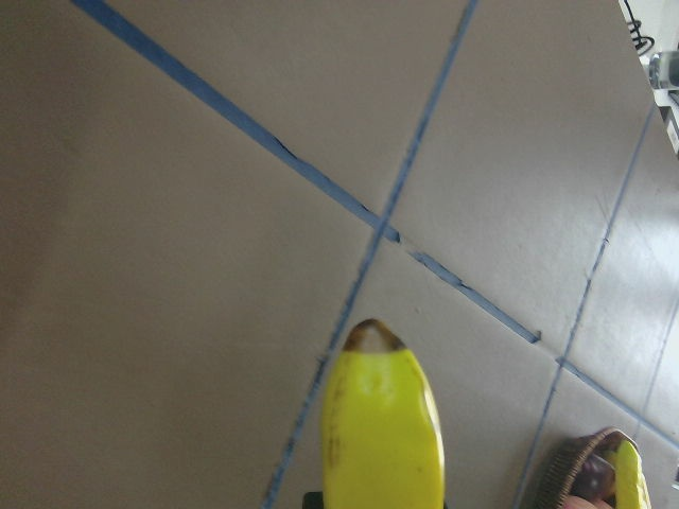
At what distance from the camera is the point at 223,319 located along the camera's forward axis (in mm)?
298

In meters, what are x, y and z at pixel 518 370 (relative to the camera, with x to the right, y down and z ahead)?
(0.181, 0.115, 0.501)

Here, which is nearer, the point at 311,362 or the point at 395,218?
the point at 311,362

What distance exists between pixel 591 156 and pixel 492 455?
337 millimetres

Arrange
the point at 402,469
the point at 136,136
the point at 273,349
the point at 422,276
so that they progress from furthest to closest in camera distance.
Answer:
the point at 422,276
the point at 273,349
the point at 136,136
the point at 402,469

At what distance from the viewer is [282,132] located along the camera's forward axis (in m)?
0.308

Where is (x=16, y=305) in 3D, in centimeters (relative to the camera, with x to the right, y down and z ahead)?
(-15.3, 2.3, 23.3)

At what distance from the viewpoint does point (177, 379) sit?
285 millimetres

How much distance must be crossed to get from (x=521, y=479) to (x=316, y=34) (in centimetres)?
48.3

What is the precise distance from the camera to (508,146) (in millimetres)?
450

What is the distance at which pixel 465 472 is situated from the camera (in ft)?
1.519

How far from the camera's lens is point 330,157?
1.091 feet

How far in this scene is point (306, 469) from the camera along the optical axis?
347 millimetres

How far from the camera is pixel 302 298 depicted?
1.086 ft

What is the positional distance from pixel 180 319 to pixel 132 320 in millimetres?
27

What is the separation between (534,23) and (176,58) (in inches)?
13.53

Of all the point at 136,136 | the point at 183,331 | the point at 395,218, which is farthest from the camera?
the point at 395,218

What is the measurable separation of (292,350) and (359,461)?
0.711 ft

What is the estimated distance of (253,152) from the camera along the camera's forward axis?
298mm

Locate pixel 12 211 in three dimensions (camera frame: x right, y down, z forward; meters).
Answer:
(-0.152, -0.021, 0.228)

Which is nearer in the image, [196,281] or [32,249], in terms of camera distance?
[32,249]

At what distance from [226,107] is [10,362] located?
0.564ft

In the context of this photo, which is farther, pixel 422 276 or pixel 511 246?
pixel 511 246
